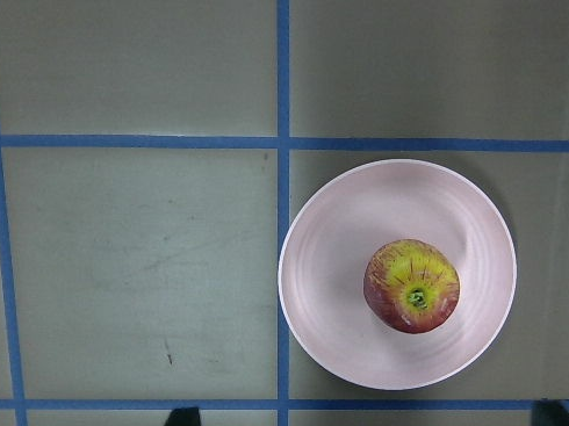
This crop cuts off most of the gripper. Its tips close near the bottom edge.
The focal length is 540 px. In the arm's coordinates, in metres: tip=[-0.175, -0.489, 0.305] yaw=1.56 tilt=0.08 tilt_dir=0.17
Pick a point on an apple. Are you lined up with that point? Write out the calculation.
Apple: pixel (410, 286)
Where the gripper would land: (329, 227)
Gap right in the image ~ 0.057 m
Gap up in the image ~ -0.032 m
Image right, in the arm's axes = (cos(yaw), sin(yaw)) = (cos(1.56), sin(1.56)) = (0.011, 1.000)
Image up, in the arm's axes = (-sin(yaw), cos(yaw)) = (-1.000, 0.011)
Move = gap right * image right + gap up * image up = 0.057 * (0.011, 1.000) + (-0.032) * (-1.000, 0.011) = (0.033, 0.057) m
New position = tip + move = (-0.175, -0.489) + (0.033, 0.057) = (-0.142, -0.432) m
Length of the move = sqrt(0.033**2 + 0.057**2) = 0.066 m
Lined up (within 0.02 m)? 0.066 >= 0.02, so no
